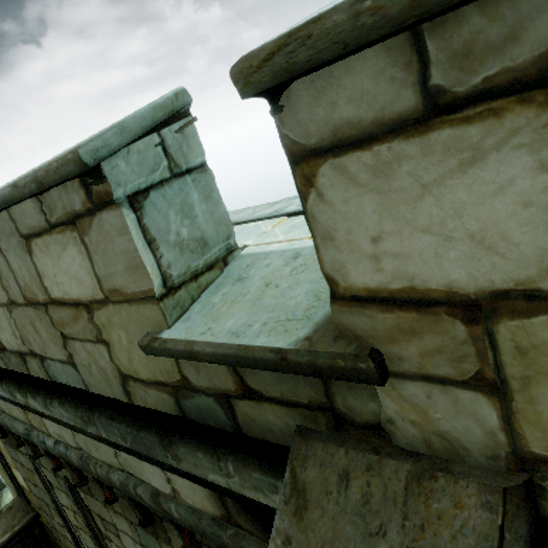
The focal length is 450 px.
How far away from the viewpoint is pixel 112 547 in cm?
466

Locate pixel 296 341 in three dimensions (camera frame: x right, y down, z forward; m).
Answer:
(0.06, 0.20, 1.41)

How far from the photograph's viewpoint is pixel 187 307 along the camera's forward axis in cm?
189

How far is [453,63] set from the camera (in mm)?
861

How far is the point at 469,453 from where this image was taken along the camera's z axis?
1.24 m

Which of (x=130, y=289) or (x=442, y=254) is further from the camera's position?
(x=130, y=289)

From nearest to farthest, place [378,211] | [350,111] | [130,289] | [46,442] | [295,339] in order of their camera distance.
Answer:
[350,111], [378,211], [295,339], [130,289], [46,442]

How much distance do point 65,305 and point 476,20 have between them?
2121mm

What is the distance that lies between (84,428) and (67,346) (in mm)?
475

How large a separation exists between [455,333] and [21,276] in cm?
228

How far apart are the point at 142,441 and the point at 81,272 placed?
0.83m

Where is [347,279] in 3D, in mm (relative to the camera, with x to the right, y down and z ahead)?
(178, 12, 1201)

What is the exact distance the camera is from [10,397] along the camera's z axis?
3171 mm

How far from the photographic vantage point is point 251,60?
1.01 metres

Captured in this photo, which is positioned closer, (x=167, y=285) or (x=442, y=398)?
(x=442, y=398)

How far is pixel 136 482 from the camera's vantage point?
9.06 feet

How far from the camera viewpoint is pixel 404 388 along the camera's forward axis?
1267 mm

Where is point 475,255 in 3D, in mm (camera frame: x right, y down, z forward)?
(399, -40, 999)

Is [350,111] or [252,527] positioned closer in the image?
[350,111]

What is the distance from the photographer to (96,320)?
6.88 feet

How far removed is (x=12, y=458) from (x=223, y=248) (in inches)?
233

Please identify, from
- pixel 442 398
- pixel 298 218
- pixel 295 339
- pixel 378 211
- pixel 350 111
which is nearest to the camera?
pixel 350 111

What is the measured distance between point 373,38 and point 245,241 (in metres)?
4.08
